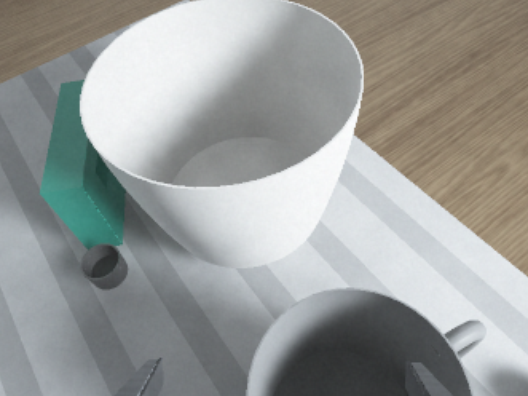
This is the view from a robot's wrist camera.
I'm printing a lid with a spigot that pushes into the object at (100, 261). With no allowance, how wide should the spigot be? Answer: approximately 2.8 cm
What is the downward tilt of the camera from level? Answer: approximately 56°
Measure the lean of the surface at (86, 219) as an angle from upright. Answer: approximately 0°
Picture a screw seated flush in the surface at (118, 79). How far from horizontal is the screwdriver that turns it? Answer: approximately 5°
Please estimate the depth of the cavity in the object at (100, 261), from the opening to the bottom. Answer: approximately 1.6 cm
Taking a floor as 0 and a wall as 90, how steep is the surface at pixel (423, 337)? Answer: approximately 90°
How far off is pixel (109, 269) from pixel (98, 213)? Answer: approximately 5.2 cm
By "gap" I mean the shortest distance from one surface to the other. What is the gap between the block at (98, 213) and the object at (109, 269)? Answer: approximately 0.8 cm
